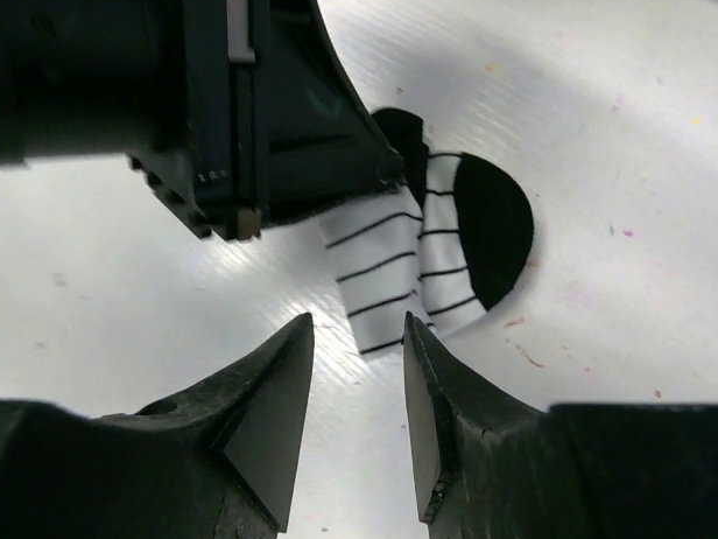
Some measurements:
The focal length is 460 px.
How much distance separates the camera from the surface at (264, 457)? 8.8 centimetres
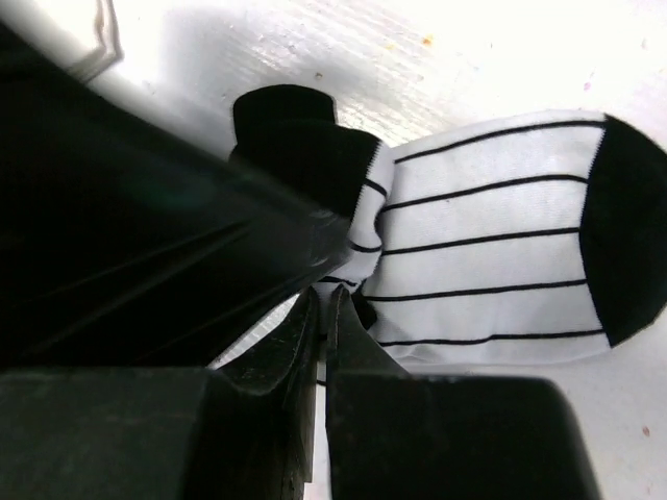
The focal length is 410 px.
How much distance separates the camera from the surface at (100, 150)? 6.8 centimetres
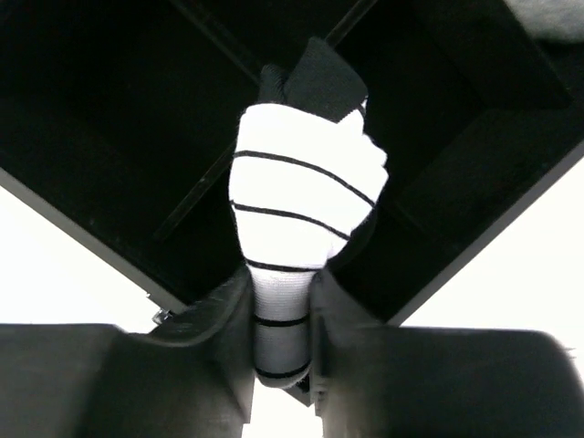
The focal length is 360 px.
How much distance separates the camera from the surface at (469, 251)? 13.1 centimetres
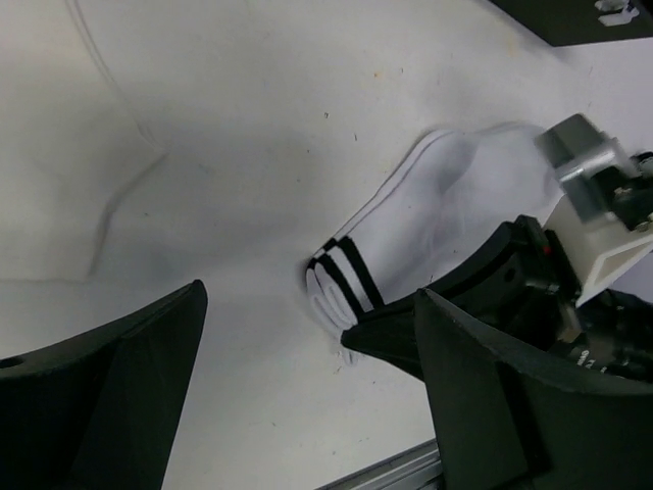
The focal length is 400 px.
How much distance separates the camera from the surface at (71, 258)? 16.6 centimetres
